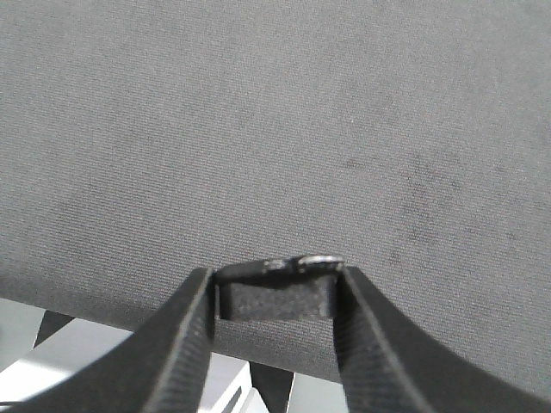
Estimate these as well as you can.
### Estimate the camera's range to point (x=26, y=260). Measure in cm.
about 24.6 centimetres

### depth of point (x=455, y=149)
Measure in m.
about 0.261 metres

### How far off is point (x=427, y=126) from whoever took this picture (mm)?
about 266 millimetres

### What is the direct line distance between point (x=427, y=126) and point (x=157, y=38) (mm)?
about 185 millimetres

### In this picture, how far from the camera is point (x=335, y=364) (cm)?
about 27.4 centimetres

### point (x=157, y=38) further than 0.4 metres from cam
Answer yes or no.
no

